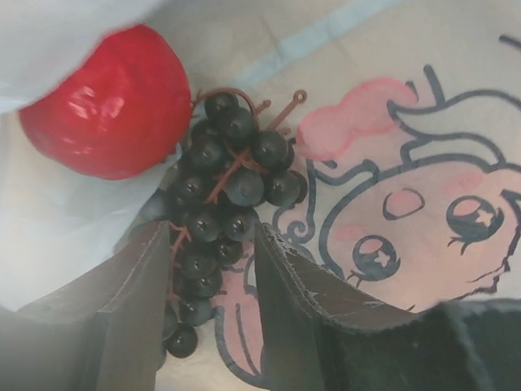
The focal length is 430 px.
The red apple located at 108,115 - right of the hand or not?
no
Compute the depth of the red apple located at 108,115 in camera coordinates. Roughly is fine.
It's about 15 centimeters away.
